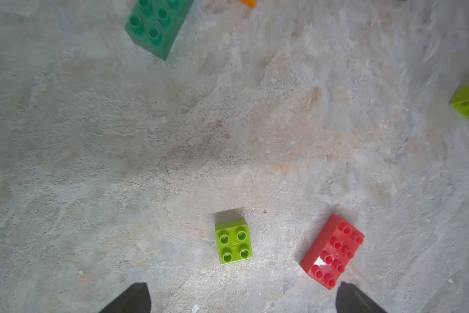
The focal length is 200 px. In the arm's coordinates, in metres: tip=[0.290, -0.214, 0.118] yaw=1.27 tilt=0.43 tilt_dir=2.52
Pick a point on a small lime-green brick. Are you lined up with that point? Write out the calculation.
Small lime-green brick: pixel (233, 242)
Spot straight below the gripper: (229, 229)
Offset right in the image ≈ 0.004 m
Offset up in the image ≈ -0.011 m
Image right, in the arm's axes = (cos(yaw), sin(yaw)) = (cos(1.27), sin(1.27)) = (0.296, 0.955)
Image up, in the arm's axes = (-sin(yaw), cos(yaw)) = (-0.955, 0.296)
Move = offset right × image right + offset up × image up = 0.004 × (0.296, 0.955) + (-0.011) × (-0.955, 0.296) = (0.012, 0.001) m
New position = tip + move = (0.290, -0.214) + (0.012, 0.001) = (0.302, -0.213) m
Length of the move = √(0.012² + 0.001²) = 0.012 m
Lined up (within 0.02 m)? 0.012 < 0.02, so yes
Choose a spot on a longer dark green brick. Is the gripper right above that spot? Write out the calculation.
Longer dark green brick: pixel (161, 18)
Spot straight below the gripper: (229, 229)
Offset right in the image ≈ -0.054 m
Offset up in the image ≈ 0.162 m
Image right, in the arm's axes = (cos(yaw), sin(yaw)) = (cos(1.27), sin(1.27)) = (0.296, 0.955)
Image up, in the arm's axes = (-sin(yaw), cos(yaw)) = (-0.955, 0.296)
Move = offset right × image right + offset up × image up = -0.054 × (0.296, 0.955) + 0.162 × (-0.955, 0.296) = (-0.171, -0.004) m
New position = tip + move = (0.290, -0.214) + (-0.171, -0.004) = (0.119, -0.218) m
Length of the move = √((-0.171)² + (-0.004)²) = 0.171 m
Lined up (within 0.02 m)? 0.171 ≥ 0.02, so no
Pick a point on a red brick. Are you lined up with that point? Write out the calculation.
Red brick: pixel (332, 252)
Spot straight below the gripper: (229, 229)
Offset right in the image ≈ 0.101 m
Offset up in the image ≈ -0.026 m
Image right, in the arm's axes = (cos(yaw), sin(yaw)) = (cos(1.27), sin(1.27)) = (0.296, 0.955)
Image up, in the arm's axes = (-sin(yaw), cos(yaw)) = (-0.955, 0.296)
Move = offset right × image right + offset up × image up = 0.101 × (0.296, 0.955) + (-0.026) × (-0.955, 0.296) = (0.055, 0.089) m
New position = tip + move = (0.290, -0.214) + (0.055, 0.089) = (0.345, -0.125) m
Length of the move = √(0.055² + 0.089²) = 0.105 m
Lined up (within 0.02 m)? 0.105 ≥ 0.02, so no
